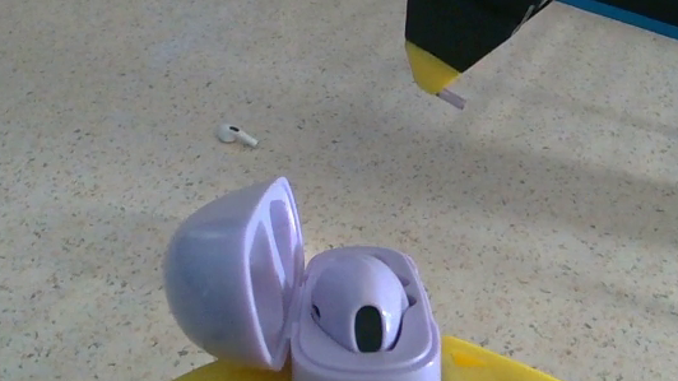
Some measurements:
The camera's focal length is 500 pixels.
Operator: From the camera's view, the seated earbud seen at (358, 294) is not on which side of the lid: right or left?
[A] left
[B] right
Robot: A
Operator: Would the centre of the photo get closer to the lid if the lid were nudged slightly leftward?
[A] yes
[B] no
Robot: B
